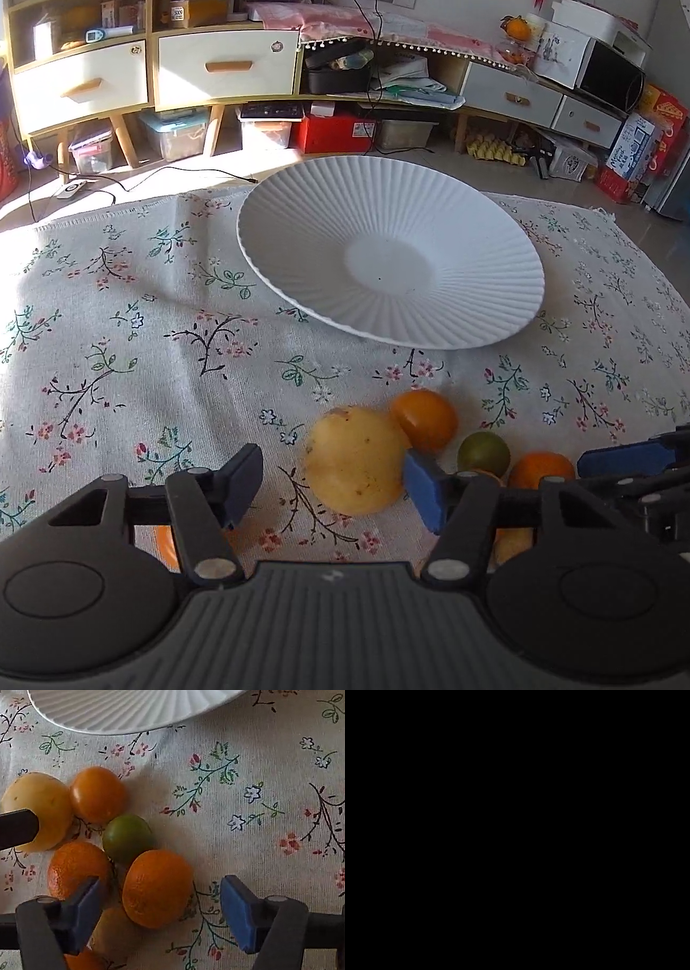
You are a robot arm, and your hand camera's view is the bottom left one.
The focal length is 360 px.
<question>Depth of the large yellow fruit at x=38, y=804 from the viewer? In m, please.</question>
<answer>It's about 0.200 meters away.</answer>
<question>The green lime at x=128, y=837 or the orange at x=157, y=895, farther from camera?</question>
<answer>The green lime, I'd say.</answer>
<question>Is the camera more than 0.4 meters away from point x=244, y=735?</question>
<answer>No.</answer>
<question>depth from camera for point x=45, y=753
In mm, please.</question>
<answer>Somewhere near 251 millimeters.</answer>
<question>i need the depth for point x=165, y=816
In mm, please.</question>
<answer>Maybe 206 millimeters.</answer>
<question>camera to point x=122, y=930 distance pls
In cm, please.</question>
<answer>17.2 centimeters.</answer>
